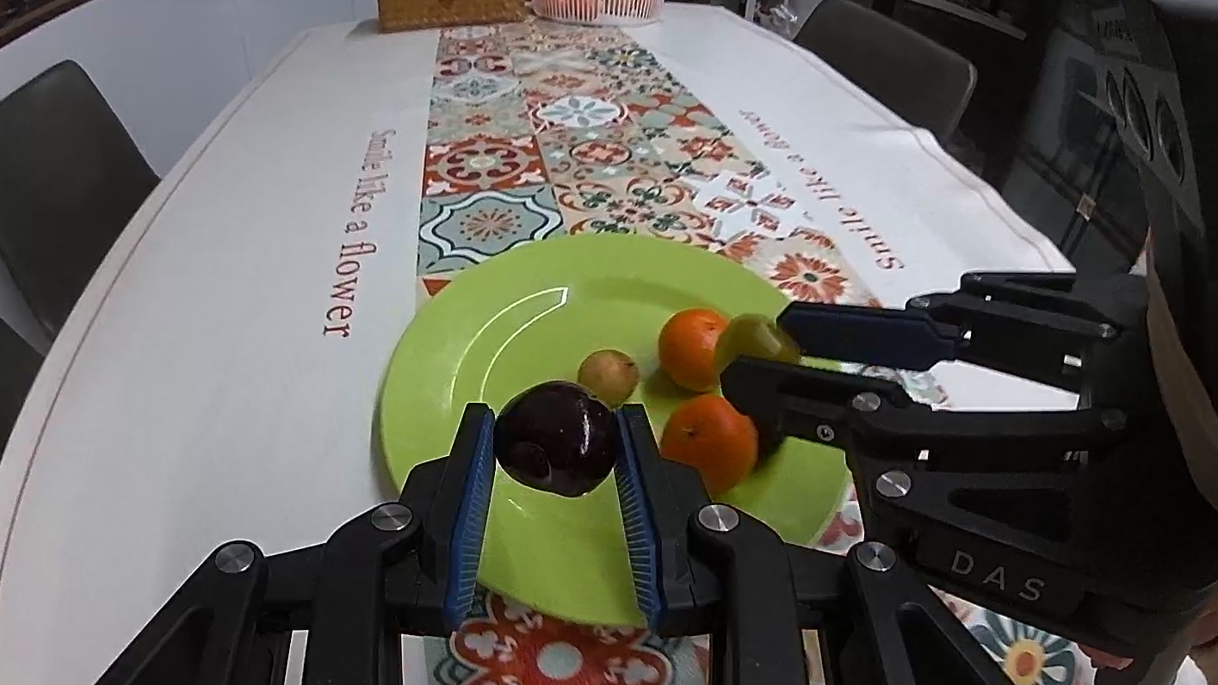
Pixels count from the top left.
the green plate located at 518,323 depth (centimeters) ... 27.5
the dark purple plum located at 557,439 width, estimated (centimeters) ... 2.7
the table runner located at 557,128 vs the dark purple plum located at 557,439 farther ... table runner
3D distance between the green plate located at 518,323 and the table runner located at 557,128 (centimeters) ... 26.6
